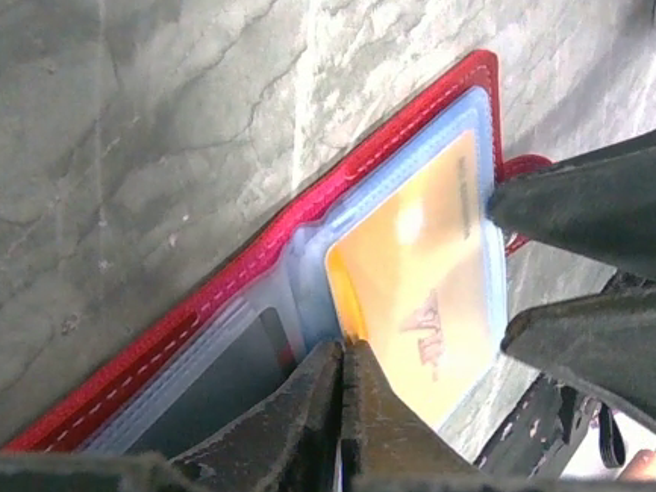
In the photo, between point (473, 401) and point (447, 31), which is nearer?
point (447, 31)

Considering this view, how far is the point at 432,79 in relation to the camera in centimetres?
15.3

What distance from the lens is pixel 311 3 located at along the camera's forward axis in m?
0.12

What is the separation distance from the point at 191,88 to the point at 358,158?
0.04 metres

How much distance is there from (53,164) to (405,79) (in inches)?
3.17

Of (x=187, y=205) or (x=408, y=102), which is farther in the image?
(x=408, y=102)

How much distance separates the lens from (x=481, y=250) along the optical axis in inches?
6.92

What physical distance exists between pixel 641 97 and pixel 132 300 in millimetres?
248

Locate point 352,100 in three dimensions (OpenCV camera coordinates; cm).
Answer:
(0.5, -2.9, 13.4)

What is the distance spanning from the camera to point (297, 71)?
0.12m

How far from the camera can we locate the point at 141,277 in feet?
0.36

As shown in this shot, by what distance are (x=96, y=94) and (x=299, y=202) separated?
0.151 feet

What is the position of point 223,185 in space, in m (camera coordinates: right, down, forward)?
(-0.018, -0.010, 0.116)

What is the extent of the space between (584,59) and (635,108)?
0.08 metres

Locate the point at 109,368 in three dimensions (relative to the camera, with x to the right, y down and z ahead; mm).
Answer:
(-35, 20, 108)

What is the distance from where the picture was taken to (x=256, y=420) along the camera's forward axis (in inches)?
3.79

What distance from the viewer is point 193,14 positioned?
100 millimetres

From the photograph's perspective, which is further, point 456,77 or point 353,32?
point 456,77

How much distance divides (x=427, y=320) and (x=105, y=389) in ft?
0.28

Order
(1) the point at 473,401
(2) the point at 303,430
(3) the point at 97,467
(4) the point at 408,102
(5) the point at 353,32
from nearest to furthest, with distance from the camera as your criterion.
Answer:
(3) the point at 97,467
(2) the point at 303,430
(5) the point at 353,32
(4) the point at 408,102
(1) the point at 473,401

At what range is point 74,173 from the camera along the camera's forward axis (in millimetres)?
94

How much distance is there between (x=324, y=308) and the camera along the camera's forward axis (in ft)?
0.44

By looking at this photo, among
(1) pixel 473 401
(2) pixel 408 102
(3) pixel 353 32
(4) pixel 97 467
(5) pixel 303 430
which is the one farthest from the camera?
(1) pixel 473 401
